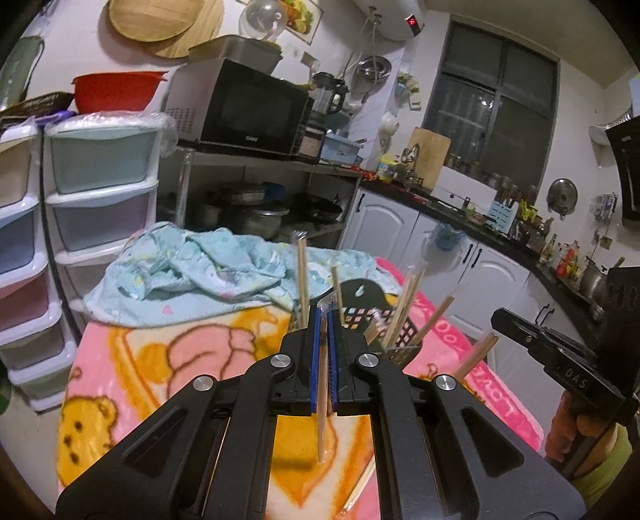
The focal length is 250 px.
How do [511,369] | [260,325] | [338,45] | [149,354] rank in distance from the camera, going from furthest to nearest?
[338,45] > [511,369] > [260,325] > [149,354]

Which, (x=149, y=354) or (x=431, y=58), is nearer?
(x=149, y=354)

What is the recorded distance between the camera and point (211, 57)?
515 millimetres

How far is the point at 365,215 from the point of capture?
1.578 metres

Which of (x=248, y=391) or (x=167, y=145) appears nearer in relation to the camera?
(x=248, y=391)

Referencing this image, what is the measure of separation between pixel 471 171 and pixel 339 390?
2.114 metres

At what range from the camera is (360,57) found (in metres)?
1.379

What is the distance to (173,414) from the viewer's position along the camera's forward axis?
0.168 ft

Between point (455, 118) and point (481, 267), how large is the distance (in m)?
1.383

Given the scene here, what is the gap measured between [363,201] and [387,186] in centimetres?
19.3

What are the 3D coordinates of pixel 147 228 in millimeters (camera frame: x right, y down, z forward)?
(-515, -81, 604)

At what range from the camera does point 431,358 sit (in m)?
0.443

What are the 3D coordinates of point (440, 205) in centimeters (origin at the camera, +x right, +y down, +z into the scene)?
(87.8, -36.7, 161.9)

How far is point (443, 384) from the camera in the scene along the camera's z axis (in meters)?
0.062

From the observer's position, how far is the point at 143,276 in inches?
14.78

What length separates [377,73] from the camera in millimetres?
1385

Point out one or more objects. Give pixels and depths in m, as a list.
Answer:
- microwave (244,108): 0.620 m
- crumpled light-blue cloth (208,268): 0.459 m
- pink cartoon blanket (160,360): 0.273 m
- black slotted utensil basket (394,326): 0.351 m

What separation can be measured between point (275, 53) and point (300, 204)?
0.973 meters
